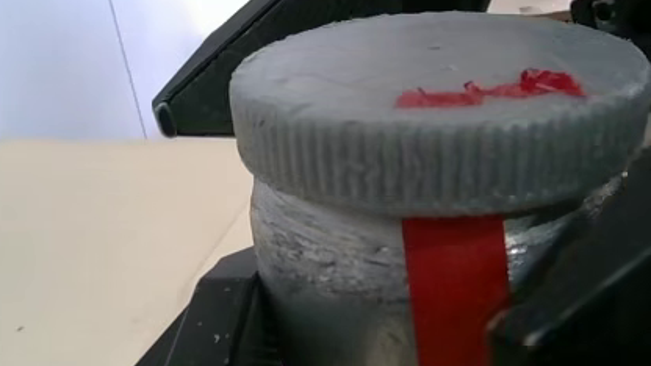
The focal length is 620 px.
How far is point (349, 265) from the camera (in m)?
0.064
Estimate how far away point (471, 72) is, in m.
0.067
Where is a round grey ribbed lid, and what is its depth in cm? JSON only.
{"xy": [326, 130], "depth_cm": 5.8}
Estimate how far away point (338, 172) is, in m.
0.060
